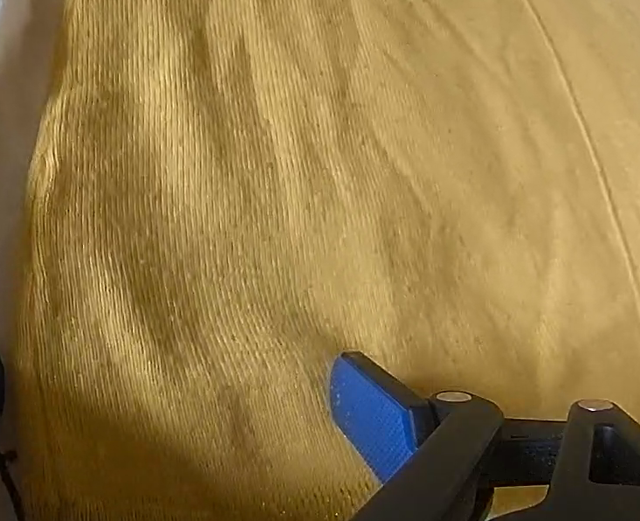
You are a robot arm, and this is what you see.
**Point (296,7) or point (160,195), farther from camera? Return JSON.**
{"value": "point (296,7)"}

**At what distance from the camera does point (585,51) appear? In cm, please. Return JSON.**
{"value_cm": 25.3}

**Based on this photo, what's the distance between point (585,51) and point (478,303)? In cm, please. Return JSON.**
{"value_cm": 13.7}

